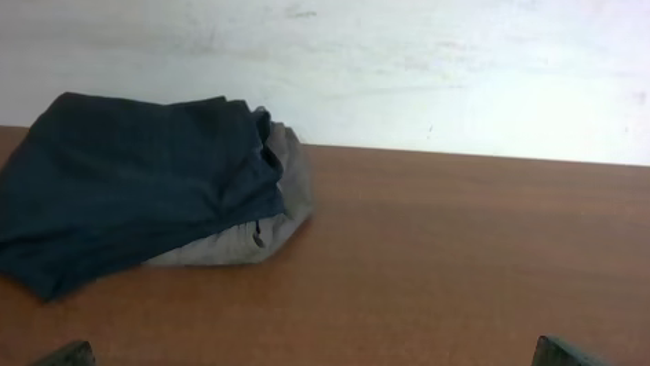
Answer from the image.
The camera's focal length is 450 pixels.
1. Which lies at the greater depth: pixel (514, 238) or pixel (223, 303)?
pixel (514, 238)
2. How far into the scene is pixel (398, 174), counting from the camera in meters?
0.568
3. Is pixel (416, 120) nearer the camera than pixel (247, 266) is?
nope
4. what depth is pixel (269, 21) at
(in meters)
0.561
